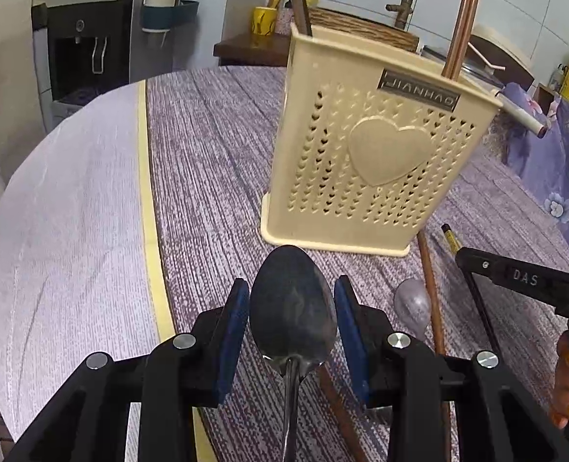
camera depth of the spot at (395,55) (mm) ... 184
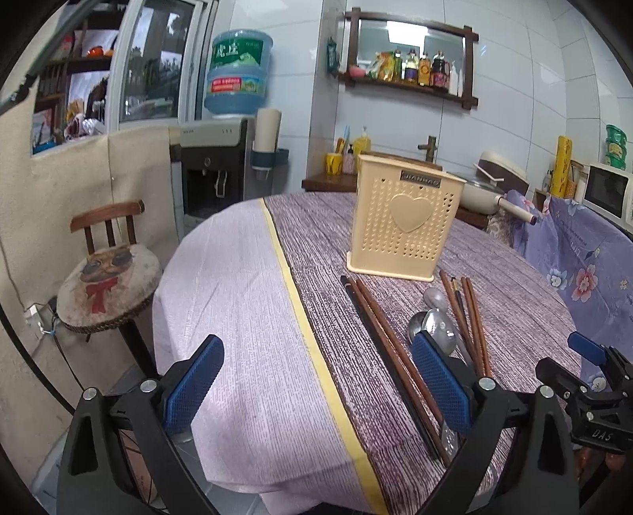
camera depth of the spot at (343,171) (mm) ... 1206
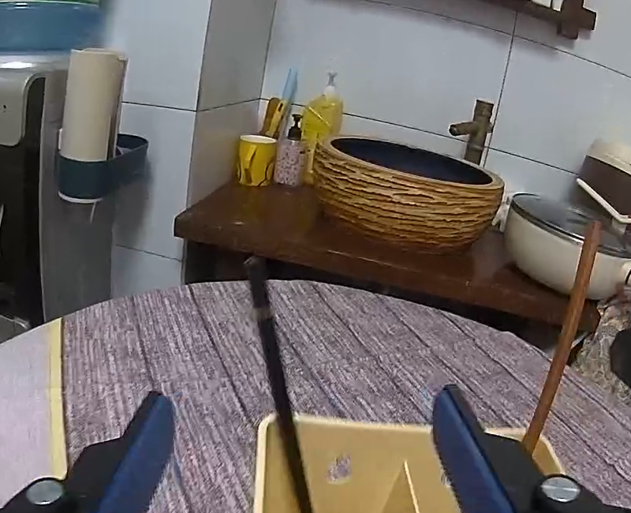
camera depth of the spot at (101,292) (mm) ... 944
